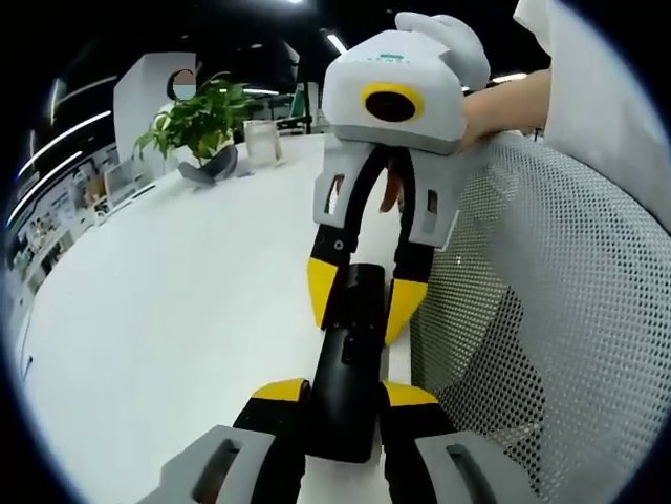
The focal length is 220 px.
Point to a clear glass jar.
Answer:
(262, 142)

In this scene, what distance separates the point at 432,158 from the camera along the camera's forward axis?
0.107 meters

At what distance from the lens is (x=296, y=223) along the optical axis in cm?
28.2

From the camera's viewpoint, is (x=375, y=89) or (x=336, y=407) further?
(x=336, y=407)

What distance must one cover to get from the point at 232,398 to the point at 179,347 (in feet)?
0.227

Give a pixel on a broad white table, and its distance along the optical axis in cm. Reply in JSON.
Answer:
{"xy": [168, 315], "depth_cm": 15.8}

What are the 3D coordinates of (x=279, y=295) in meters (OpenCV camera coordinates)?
(-0.059, 0.020, 0.184)

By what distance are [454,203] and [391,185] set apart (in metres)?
0.055

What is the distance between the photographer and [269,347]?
0.477ft

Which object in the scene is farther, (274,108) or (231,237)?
(274,108)

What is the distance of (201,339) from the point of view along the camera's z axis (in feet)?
0.472

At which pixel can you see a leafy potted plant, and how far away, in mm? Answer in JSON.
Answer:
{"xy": [199, 121], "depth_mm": 382}

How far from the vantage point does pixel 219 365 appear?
0.129 meters

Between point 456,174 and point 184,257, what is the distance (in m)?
0.297

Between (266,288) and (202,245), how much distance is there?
0.140 metres

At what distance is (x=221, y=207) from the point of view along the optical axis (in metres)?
0.337

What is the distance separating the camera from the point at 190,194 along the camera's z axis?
421mm

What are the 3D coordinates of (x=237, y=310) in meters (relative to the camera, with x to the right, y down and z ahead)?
(-0.093, 0.032, 0.170)

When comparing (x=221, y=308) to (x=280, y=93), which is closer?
(x=221, y=308)

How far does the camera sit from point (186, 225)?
0.968 ft
